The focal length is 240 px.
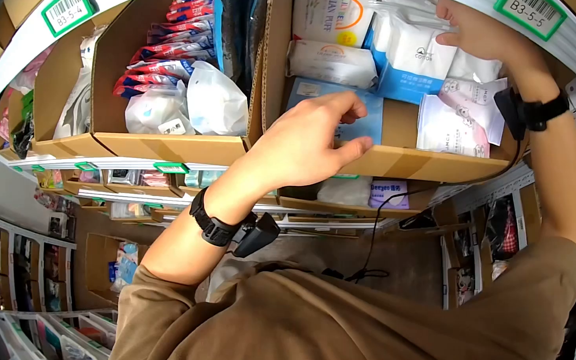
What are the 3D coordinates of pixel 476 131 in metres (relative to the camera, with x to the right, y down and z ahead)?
(0.301, -0.084, 0.302)

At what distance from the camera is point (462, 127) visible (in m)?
0.299

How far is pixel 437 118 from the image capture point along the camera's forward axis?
0.312 m

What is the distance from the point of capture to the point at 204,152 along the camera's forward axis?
1.129 ft

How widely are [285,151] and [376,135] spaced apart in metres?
0.218

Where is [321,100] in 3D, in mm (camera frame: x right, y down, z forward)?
(33, -83, 242)

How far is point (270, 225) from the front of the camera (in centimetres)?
28.7

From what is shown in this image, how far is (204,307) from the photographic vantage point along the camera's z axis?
26.6 centimetres

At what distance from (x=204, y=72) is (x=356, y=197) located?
0.495 metres

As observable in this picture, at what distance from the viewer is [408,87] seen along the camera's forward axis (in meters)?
0.366

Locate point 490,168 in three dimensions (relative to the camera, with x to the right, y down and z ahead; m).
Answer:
(0.321, -0.020, 0.290)

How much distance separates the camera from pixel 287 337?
21.5 centimetres

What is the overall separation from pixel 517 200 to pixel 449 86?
914 millimetres

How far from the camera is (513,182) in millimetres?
786

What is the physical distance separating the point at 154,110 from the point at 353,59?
353 mm

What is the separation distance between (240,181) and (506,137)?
17.16 inches

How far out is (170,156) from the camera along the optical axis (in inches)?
14.88

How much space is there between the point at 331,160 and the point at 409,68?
24.8 cm
